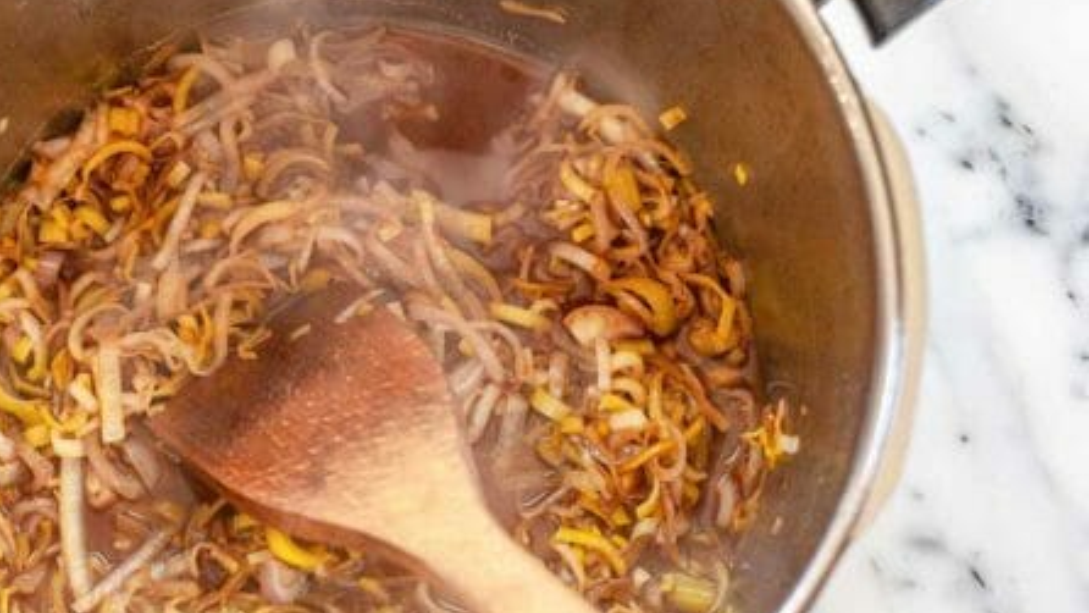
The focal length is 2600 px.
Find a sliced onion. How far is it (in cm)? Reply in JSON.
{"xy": [74, 526], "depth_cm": 69.1}
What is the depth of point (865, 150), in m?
0.616
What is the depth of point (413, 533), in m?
0.630
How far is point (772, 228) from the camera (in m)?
0.684
